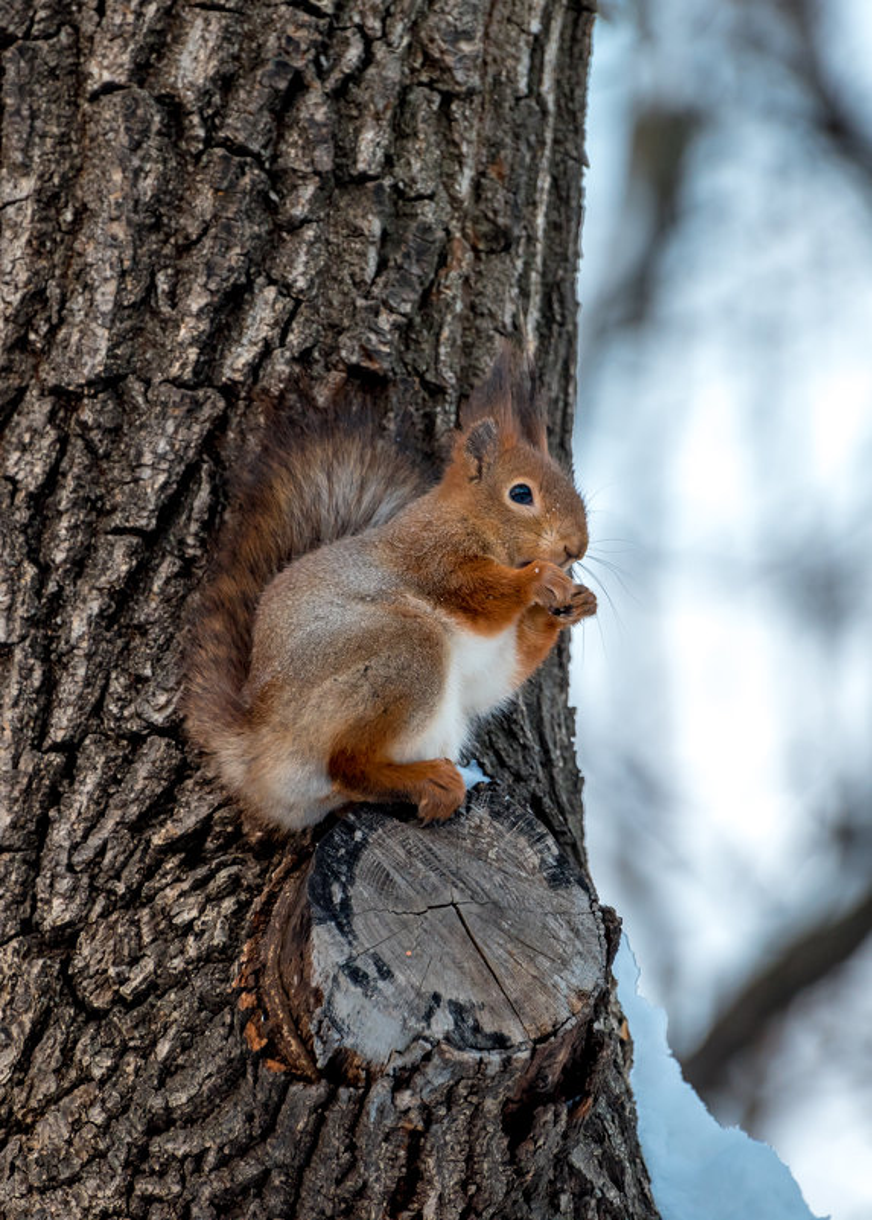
the red squirrel seen at x=382, y=610 z-depth	69.0 cm
